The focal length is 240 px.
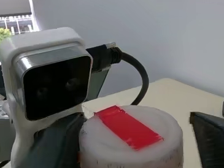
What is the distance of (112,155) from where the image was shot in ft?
0.251

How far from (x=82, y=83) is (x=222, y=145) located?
8.5 cm

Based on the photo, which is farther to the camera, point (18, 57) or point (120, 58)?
point (120, 58)

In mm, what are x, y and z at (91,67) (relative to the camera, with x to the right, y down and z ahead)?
(-11, -9, 135)

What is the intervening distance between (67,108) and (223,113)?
1.782ft

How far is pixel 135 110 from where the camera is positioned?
10.3 centimetres

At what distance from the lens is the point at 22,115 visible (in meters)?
0.135

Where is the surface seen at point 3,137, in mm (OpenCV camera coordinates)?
(-90, 45, 199)

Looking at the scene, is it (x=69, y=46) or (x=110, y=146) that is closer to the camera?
(x=110, y=146)

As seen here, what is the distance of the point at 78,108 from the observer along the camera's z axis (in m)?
0.153

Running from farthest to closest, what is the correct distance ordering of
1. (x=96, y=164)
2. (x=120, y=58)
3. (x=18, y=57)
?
(x=120, y=58)
(x=18, y=57)
(x=96, y=164)

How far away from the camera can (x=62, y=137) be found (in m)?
0.075

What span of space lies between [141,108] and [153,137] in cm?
2.3

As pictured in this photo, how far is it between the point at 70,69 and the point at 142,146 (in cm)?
6.5

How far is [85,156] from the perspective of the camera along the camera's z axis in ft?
0.269

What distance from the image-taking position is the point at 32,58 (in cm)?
11.9

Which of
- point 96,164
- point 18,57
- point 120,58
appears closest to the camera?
point 96,164

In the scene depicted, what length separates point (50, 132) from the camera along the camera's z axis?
0.080 m

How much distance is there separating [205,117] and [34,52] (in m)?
0.085

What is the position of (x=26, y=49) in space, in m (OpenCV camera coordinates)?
(-0.042, -0.017, 0.121)

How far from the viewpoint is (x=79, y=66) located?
0.428 feet

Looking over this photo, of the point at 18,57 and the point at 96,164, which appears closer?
the point at 96,164
